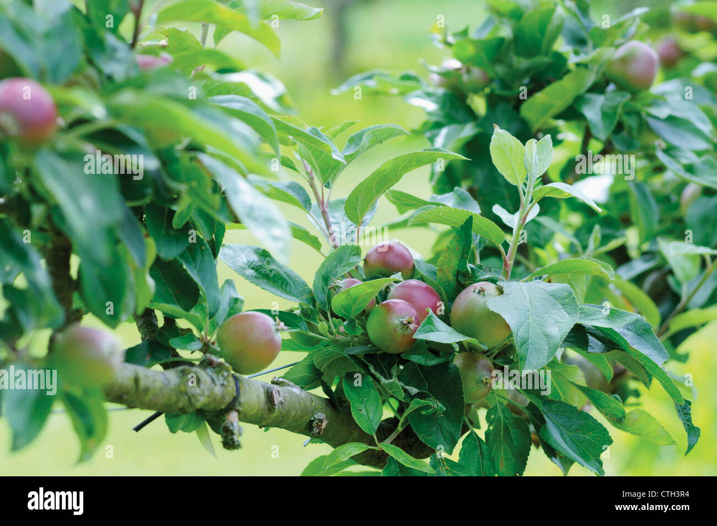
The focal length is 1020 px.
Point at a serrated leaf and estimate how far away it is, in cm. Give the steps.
Position in the image: (389, 179)
Edge pixels: (346, 208), (439, 148)
Apparent size = √((439 − 346)² + (208 − 148)²) = 111 px
True size ≈ 7.6 cm
Depth = focal length × true size / apparent size = 1020 × 7.6 / 111 = 69.8 cm
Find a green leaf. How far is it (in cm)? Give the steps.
Position in the image: (186, 125)
Edge pixels: (111, 97), (267, 168)
Apparent size = √((267 − 111)² + (168 − 97)²) = 171 px
True size ≈ 8.0 cm
Depth = focal length × true size / apparent size = 1020 × 8.0 / 171 = 47.7 cm
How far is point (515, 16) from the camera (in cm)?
92.6
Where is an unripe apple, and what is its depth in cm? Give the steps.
Position in the image: (86, 355)
Edge pixels: (52, 349), (121, 362)
Apparent size = √((121 − 52)² + (362 − 349)²) = 70 px
True size ≈ 3.5 cm
Depth = focal length × true size / apparent size = 1020 × 3.5 / 70 = 51.0 cm
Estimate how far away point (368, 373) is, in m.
0.68
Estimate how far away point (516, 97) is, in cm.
92.3
